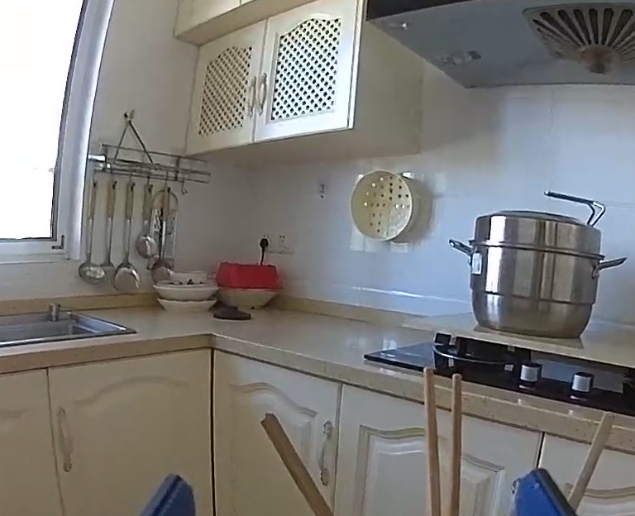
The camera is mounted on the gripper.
How far does the point at (217,80) lie from the point of view of this shot? Answer in m.

1.69 m.

How far is it from the point at (171,353) over to the point at (217,80)? Answer in m.

1.01 m.

distance camera the point at (171,353)
Answer in m.

1.12 m.

